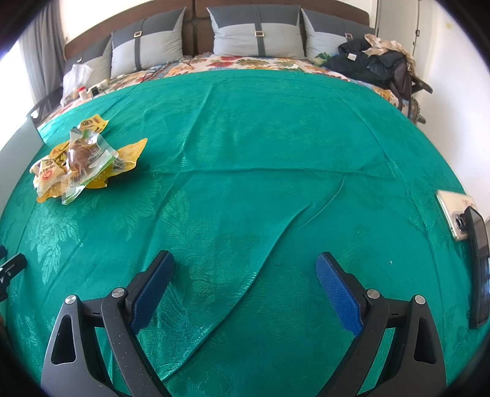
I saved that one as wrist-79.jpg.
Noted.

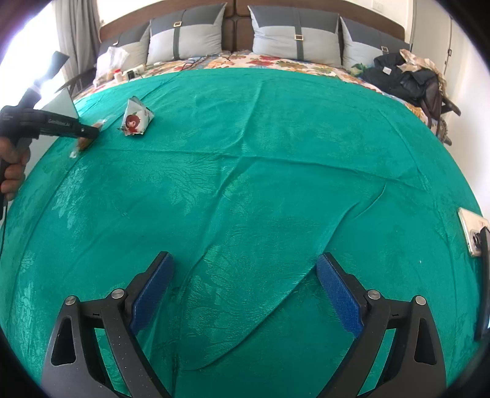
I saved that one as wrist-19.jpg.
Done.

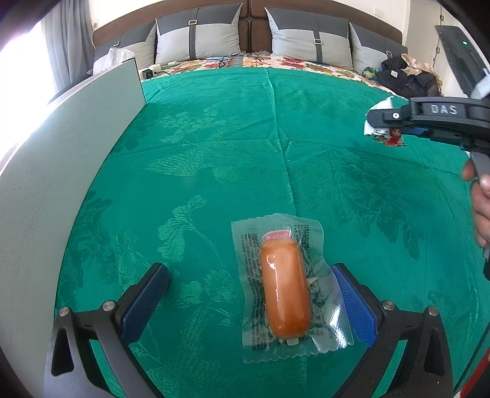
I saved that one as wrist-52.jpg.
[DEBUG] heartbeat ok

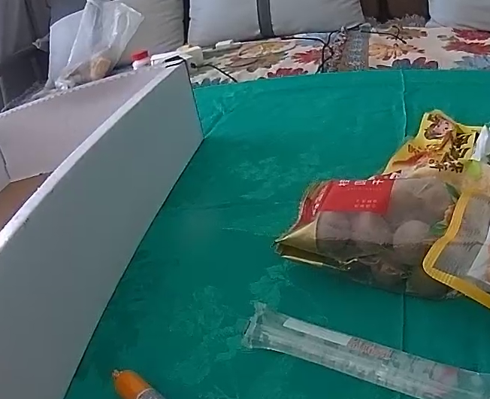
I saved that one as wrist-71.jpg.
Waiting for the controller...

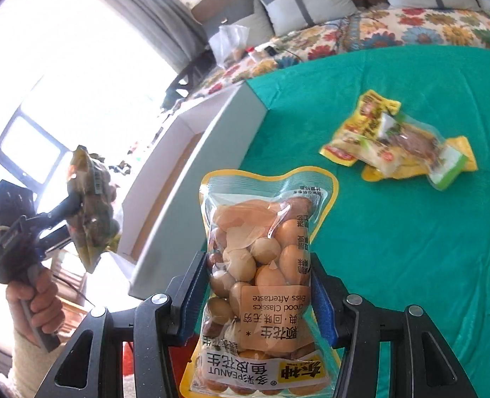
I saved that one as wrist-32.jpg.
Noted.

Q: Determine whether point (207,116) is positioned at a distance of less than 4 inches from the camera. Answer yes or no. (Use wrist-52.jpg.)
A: no
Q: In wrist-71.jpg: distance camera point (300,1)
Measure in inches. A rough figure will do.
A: around 52 inches
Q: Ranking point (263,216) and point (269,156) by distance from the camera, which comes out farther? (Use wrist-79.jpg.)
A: point (269,156)
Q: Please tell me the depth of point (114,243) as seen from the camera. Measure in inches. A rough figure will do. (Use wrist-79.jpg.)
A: around 5 inches
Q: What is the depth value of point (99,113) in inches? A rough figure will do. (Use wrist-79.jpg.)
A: around 11 inches
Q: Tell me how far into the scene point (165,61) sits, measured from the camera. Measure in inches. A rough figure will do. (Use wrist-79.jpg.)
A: around 33 inches
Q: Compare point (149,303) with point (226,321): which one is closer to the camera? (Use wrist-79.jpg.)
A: point (149,303)
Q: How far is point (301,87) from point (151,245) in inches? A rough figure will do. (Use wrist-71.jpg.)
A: around 15 inches
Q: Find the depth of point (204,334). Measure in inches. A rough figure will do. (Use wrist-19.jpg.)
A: around 3 inches
